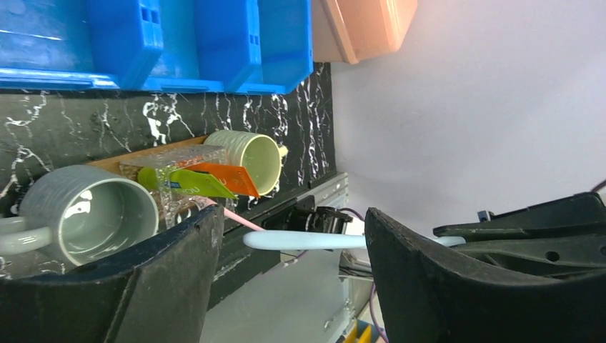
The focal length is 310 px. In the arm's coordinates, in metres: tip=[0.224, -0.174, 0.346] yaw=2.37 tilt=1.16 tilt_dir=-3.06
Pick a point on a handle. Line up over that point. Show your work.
Handle: pixel (19, 239)
Where the gripper would land: (75, 176)
Gap right in the image ≈ -0.048 m
Gap up in the image ≈ -0.044 m
Image right, in the arm's axes = (cos(yaw), sin(yaw)) = (cos(2.37), sin(2.37)) = (-0.717, 0.697)
Image up, in the arm's axes = (-sin(yaw), cos(yaw)) = (-0.697, -0.717)
Move = gap right · image right + gap up · image up = -0.048 · (-0.717, 0.697) + (-0.044) · (-0.697, -0.717) = (0.065, -0.002) m
Goal = tip + move = (0.224, -0.174) + (0.065, -0.002) = (0.289, -0.176) m
Length of the move = √(0.065² + (-0.002)²) = 0.065 m
Already lined up (within 0.02 m)? 0.065 ≥ 0.02, so no
